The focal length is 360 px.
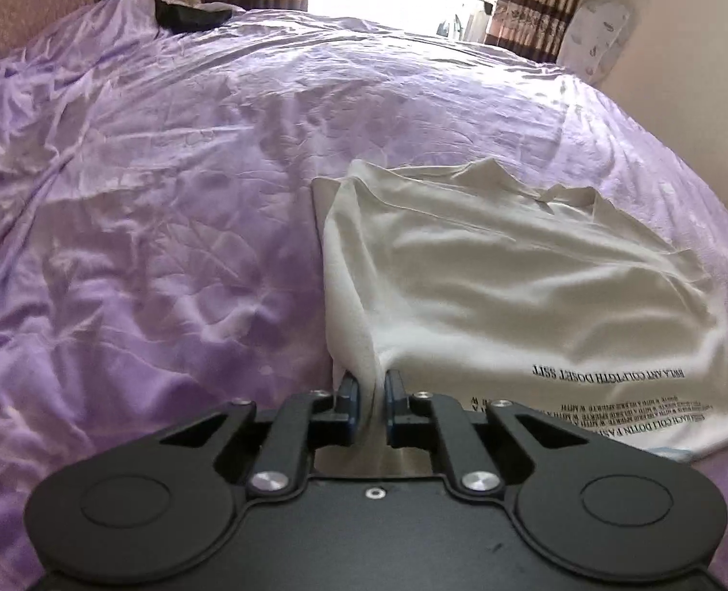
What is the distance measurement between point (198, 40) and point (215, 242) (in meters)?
0.80

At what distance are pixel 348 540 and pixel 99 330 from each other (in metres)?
0.22

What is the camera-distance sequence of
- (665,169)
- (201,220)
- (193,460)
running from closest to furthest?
(193,460) < (201,220) < (665,169)

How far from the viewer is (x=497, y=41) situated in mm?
1556

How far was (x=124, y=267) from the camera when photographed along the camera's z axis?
0.768ft

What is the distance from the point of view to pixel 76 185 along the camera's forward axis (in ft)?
0.94

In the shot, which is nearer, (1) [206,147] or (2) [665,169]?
(1) [206,147]

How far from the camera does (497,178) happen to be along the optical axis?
1.123 feet

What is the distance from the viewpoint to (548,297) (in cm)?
22.9

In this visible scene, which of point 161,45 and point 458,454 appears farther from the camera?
point 161,45

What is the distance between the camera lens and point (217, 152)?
34.6cm

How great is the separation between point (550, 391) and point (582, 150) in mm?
520

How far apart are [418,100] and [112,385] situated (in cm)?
55.2

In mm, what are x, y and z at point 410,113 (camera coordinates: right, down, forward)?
(66, -264, 464)

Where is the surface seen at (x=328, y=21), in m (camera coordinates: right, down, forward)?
(-0.127, -0.903, 0.910)

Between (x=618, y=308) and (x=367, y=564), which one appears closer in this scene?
(x=367, y=564)

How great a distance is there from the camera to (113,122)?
0.38 metres

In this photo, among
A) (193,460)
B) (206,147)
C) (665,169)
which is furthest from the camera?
(665,169)

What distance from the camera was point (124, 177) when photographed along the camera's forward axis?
30.1 cm

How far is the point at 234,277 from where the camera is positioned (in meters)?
0.24

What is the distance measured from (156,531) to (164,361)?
16.9 centimetres

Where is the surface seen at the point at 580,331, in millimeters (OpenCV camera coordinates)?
(149, 26, 212)

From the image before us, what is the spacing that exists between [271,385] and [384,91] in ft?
1.62
